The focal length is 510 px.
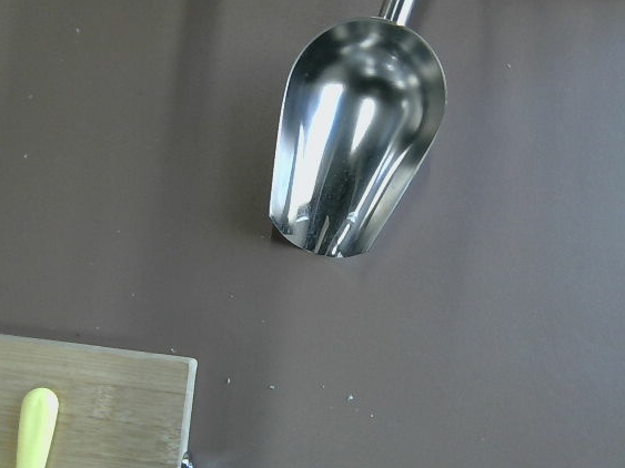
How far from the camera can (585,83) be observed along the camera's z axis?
0.342 meters

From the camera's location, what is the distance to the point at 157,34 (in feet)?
1.169

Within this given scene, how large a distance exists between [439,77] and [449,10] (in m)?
0.077

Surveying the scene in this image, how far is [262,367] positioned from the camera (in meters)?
0.335

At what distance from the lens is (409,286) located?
336 millimetres

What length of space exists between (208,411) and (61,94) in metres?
0.239

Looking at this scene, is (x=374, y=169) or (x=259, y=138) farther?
(x=259, y=138)

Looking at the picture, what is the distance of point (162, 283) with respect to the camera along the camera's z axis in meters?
0.342

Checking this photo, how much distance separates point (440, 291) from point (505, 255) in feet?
0.159

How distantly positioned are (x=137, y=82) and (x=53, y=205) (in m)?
0.102

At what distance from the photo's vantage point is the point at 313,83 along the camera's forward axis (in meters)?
0.314

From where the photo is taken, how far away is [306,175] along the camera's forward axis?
0.323 metres

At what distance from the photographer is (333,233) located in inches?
12.69

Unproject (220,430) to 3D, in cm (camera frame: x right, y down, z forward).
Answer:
(-6.0, 12.8, 33.2)

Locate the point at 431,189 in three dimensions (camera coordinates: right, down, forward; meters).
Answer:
(0.078, -0.030, 0.340)

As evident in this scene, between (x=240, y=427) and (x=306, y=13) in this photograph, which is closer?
(x=240, y=427)

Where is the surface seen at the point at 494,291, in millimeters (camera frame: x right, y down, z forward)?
(118, 37, 333)

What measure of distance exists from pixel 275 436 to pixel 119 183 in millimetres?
198

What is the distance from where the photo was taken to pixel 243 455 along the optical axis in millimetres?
331

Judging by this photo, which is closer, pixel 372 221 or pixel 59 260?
pixel 372 221

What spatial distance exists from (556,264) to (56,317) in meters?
0.332
